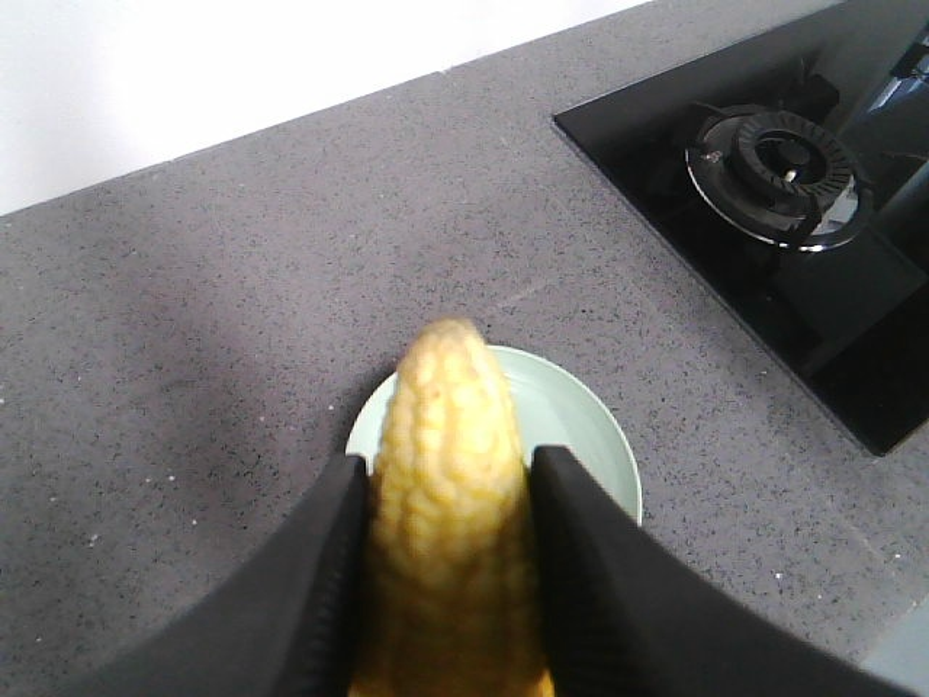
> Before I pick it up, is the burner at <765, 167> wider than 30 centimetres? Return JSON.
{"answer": false}
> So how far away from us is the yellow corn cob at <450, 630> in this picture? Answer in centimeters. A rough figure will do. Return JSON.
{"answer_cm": 9}
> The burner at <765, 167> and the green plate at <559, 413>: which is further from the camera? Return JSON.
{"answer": "burner"}
